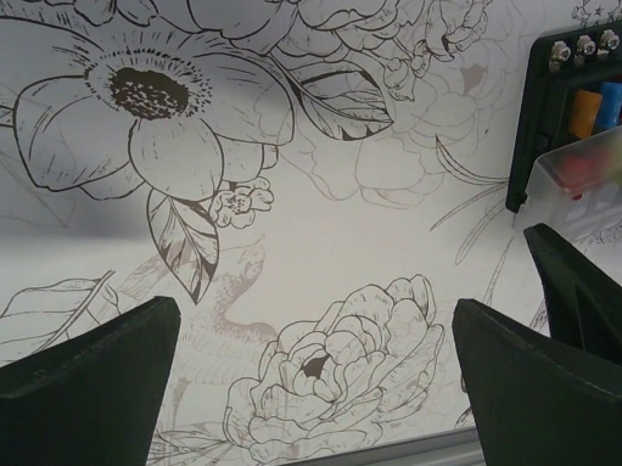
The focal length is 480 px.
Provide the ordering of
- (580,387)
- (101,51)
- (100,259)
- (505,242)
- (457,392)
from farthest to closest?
(457,392) > (505,242) > (100,259) > (101,51) > (580,387)

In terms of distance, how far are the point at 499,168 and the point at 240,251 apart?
13.4cm

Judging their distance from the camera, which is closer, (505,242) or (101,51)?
(101,51)

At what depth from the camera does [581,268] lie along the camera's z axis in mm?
201

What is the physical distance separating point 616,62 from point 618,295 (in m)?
0.106

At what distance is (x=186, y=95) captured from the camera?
0.153 m

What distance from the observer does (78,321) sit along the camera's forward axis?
173mm

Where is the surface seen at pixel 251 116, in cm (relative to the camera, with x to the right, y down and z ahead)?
(-2.0, -4.0, 16.6)

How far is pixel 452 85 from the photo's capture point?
19.7 centimetres

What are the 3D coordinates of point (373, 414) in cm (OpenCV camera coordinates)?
(3.8, 11.1, 28.8)

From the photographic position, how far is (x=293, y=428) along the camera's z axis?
0.850 feet

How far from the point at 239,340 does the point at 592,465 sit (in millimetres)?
158

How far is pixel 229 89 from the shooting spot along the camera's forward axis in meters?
0.158

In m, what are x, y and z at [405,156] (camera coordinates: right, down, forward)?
(0.041, -0.033, 0.204)

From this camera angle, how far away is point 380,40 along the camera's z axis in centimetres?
17.4

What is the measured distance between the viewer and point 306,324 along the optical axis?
0.738 feet

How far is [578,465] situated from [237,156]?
135 mm

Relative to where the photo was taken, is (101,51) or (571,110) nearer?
(101,51)

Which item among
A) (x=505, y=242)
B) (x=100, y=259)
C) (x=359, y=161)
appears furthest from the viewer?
(x=505, y=242)

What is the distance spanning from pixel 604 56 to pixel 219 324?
0.210 metres

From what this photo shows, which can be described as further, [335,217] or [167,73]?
[335,217]

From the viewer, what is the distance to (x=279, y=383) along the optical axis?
237mm

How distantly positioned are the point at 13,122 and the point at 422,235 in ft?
0.563
